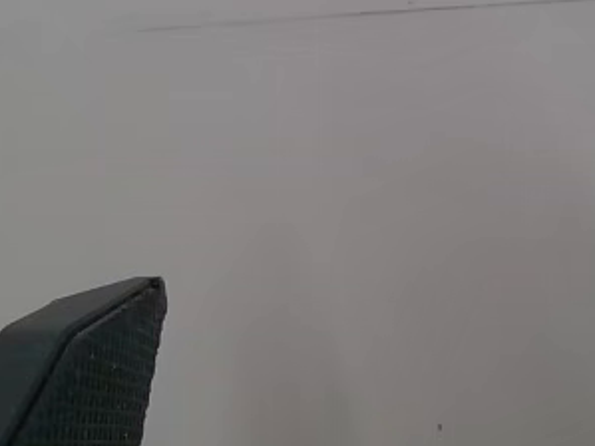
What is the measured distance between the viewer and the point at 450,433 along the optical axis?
15.4 cm

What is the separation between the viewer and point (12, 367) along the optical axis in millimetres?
71

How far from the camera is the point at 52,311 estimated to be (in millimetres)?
88

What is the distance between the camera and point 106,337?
0.273ft

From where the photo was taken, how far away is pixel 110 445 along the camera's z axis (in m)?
0.083

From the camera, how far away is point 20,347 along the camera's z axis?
74mm

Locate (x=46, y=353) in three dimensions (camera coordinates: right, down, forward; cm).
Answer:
(-2.3, 1.2, 7.3)

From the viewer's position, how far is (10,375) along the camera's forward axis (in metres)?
0.070

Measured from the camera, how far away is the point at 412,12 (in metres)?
0.282

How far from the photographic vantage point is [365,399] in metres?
0.166

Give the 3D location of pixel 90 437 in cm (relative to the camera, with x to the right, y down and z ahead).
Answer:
(-2.0, 2.1, 7.8)
